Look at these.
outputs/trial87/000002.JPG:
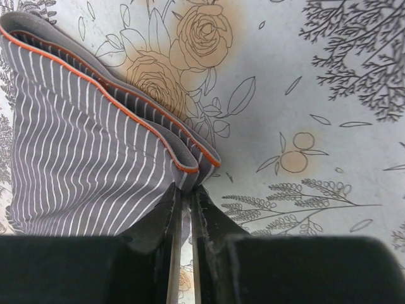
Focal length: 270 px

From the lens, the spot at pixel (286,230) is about 139 millimetres away.
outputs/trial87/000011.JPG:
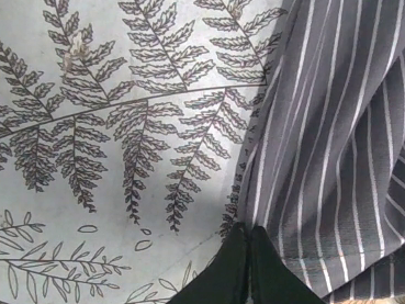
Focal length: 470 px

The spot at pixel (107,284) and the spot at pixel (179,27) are 77 millimetres apart.
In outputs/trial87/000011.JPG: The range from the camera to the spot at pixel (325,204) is 150 millimetres.
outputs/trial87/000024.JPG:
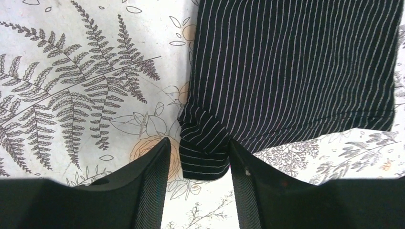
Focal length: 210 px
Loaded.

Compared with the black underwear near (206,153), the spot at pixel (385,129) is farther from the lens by 38 millimetres.
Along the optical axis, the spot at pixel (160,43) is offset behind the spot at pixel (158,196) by 39 millimetres.
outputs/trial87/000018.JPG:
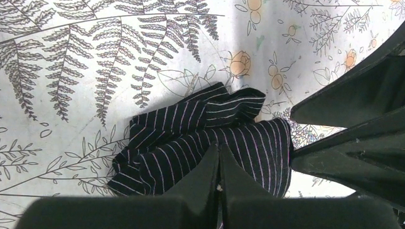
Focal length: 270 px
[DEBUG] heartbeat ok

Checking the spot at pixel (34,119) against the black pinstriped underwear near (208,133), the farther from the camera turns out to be the black pinstriped underwear near (208,133).
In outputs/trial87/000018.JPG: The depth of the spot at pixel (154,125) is 155 millimetres.
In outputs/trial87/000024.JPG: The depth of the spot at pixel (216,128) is 158 millimetres.
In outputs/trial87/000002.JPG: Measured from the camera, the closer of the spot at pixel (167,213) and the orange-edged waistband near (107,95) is the spot at pixel (167,213).
